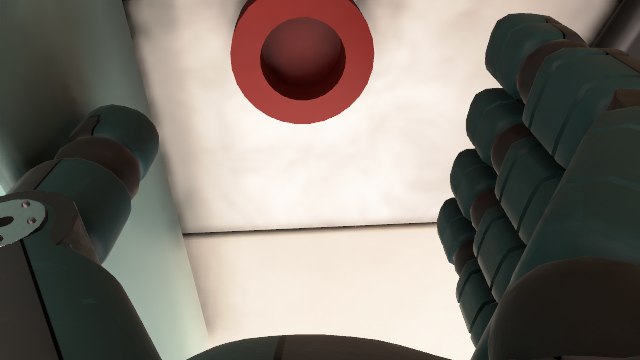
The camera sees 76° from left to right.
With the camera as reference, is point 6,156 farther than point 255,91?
No

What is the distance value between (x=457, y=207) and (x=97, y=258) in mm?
147

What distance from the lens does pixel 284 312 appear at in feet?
1.308

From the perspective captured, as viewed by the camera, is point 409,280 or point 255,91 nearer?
point 255,91

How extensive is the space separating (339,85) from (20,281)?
185mm

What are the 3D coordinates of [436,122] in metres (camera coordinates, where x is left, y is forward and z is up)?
(-0.082, 0.289, 0.040)

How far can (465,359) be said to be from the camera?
0.484 metres

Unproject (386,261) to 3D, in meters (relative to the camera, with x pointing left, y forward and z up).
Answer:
(-0.059, 0.366, -0.072)

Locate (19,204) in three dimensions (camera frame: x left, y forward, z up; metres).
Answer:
(0.080, 0.109, -0.006)

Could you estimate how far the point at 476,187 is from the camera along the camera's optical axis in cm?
16.2

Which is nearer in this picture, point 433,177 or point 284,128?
point 284,128

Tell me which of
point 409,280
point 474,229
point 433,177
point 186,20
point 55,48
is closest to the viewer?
point 55,48

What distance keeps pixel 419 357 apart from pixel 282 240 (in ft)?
0.995

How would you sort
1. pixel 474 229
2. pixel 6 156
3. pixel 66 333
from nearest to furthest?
pixel 66 333 < pixel 6 156 < pixel 474 229

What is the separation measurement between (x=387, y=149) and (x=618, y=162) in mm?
235

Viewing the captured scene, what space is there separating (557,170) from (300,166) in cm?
20.4

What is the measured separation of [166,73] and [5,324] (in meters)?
0.196

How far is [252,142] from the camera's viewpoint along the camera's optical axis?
0.939 feet

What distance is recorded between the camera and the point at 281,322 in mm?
408

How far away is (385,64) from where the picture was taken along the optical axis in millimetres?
260

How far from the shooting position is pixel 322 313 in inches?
15.94

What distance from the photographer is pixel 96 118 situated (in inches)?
6.09

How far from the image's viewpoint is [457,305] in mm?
416
